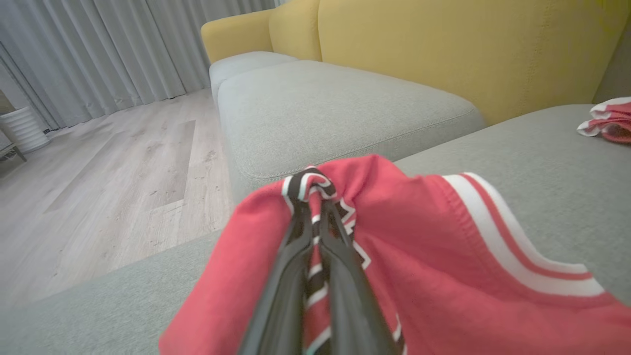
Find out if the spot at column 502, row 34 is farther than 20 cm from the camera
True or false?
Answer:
True
